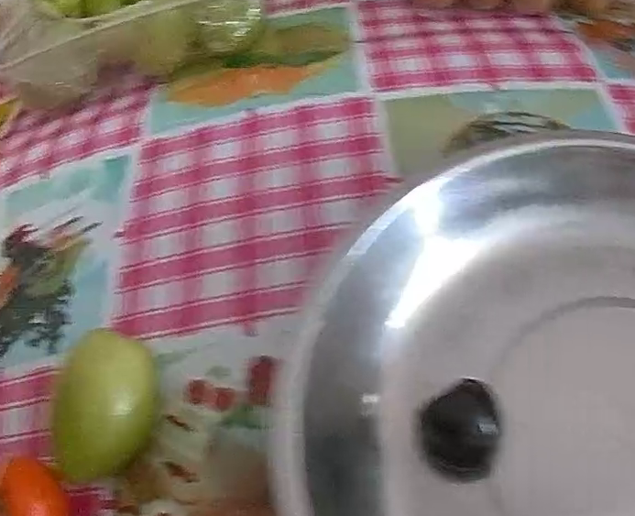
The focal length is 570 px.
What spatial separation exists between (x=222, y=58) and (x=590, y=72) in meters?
0.214

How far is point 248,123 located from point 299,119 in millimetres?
26

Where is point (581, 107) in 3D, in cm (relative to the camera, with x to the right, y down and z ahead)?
(12.9, -8.4, 26.1)

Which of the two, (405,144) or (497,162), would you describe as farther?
(405,144)

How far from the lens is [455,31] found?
0.316 meters

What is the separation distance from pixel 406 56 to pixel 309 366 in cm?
20.5

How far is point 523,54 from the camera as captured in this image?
291 millimetres

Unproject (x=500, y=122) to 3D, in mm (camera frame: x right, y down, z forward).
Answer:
(85, -69, 260)

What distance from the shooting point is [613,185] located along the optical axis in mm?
205

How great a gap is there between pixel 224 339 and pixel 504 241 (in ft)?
0.373

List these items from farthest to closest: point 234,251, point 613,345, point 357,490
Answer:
1. point 234,251
2. point 613,345
3. point 357,490

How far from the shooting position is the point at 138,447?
180 millimetres

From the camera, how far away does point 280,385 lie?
0.162 m

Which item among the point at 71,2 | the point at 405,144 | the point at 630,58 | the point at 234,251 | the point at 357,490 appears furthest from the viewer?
the point at 71,2

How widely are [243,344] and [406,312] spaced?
0.204 ft

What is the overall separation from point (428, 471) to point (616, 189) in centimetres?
13.7

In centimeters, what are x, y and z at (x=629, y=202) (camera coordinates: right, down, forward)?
(12.5, -2.9, 20.6)

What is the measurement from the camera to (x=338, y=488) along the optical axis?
15.3cm

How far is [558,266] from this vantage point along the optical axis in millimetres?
205

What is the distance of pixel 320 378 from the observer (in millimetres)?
168

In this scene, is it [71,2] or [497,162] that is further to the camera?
[71,2]

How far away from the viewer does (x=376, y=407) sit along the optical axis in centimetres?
18.0

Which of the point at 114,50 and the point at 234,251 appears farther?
the point at 114,50
